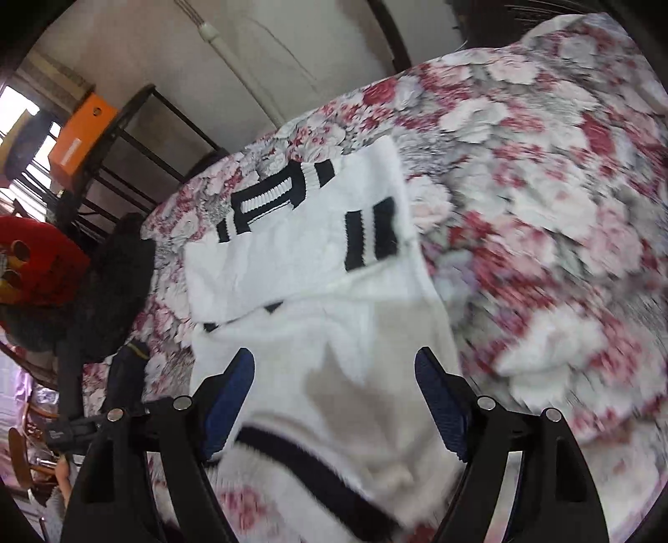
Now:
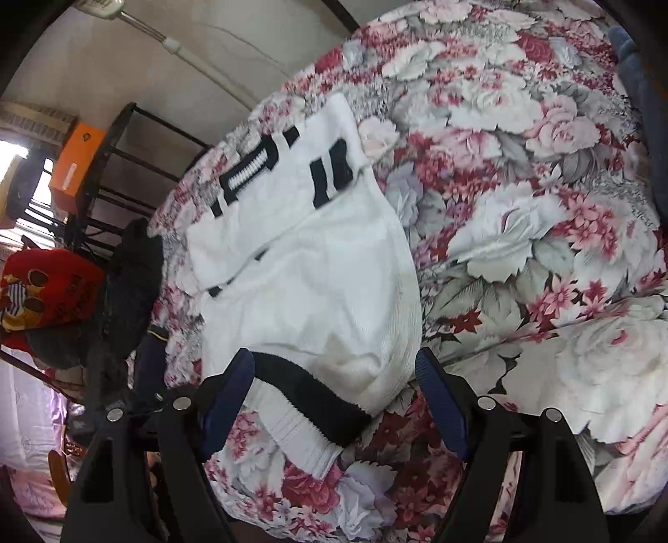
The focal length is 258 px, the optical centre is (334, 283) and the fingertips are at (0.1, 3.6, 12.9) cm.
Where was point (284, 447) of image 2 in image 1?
[303, 535]
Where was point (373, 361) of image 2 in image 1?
[409, 472]
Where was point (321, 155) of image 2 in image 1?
[362, 209]
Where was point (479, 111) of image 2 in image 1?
[540, 203]
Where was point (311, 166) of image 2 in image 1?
[346, 218]
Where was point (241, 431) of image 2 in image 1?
[246, 506]
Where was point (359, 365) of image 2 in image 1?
[391, 472]
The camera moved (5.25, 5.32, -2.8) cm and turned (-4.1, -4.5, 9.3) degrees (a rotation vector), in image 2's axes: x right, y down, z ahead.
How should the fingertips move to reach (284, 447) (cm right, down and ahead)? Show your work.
Same point in image 1: (303, 535)
Lens distortion: too large to triangulate
Estimated depth ≈ 16.2 cm
Right of the camera ≈ -3.8 cm
Down from the camera ≈ 12.3 cm
From the fingertips = (right, down, depth) − fingertips = (-3.8, 12.3, 16.2) − (0.1, 3.6, 12.9) = (-3.9, 8.7, 3.3) cm
Would closing now pinch that exact spot? no
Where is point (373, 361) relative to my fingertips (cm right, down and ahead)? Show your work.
Same point in image 1: (409, 472)
Lens distortion: too large to triangulate
Estimated depth ≈ 17.1 cm
Right of the camera ≈ 2.7 cm
Down from the camera ≈ 5.4 cm
From the fingertips = (right, down, depth) − fingertips = (2.7, 5.4, 17.1) − (0.1, 3.6, 12.9) = (2.6, 1.8, 4.2) cm
Would closing now pinch that exact spot? no
